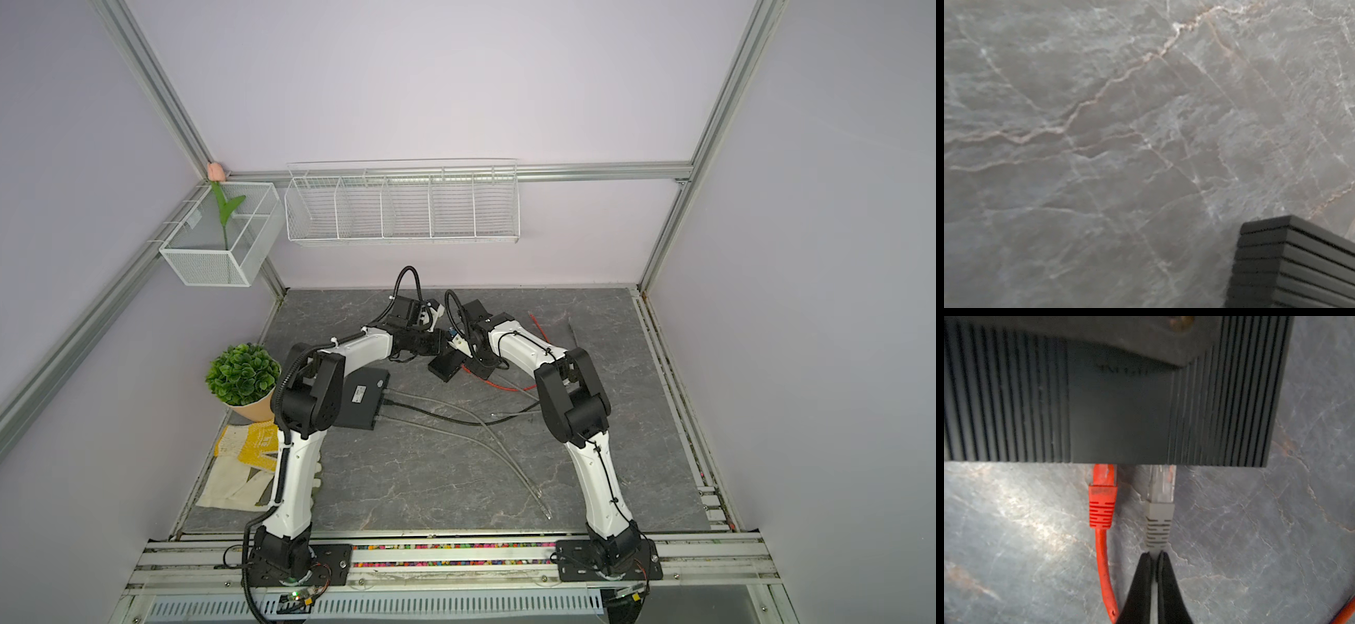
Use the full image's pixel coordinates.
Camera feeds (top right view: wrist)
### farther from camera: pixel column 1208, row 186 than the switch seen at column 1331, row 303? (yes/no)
Yes

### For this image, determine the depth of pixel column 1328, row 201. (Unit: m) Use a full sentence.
Measured from the camera, pixel column 1328, row 201 is 0.129 metres away.

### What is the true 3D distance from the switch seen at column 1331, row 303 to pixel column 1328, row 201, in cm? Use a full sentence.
The distance from the switch seen at column 1331, row 303 to pixel column 1328, row 201 is 5.2 centimetres.

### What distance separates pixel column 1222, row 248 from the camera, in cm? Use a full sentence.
Looking through the camera, pixel column 1222, row 248 is about 11.3 centimetres away.

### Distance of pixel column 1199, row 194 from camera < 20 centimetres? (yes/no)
Yes

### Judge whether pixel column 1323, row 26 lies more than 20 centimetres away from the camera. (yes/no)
No

